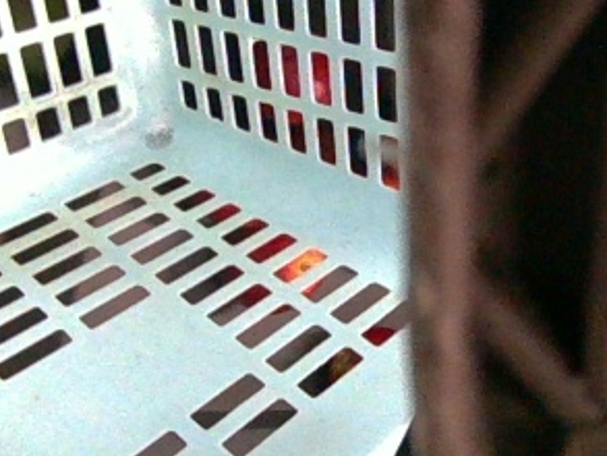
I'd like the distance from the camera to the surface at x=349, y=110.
301 mm
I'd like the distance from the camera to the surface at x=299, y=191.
317 mm
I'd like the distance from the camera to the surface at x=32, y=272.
312 mm
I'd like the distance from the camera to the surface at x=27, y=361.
280 mm
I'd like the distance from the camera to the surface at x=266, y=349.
269 mm
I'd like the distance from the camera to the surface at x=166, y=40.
349 mm
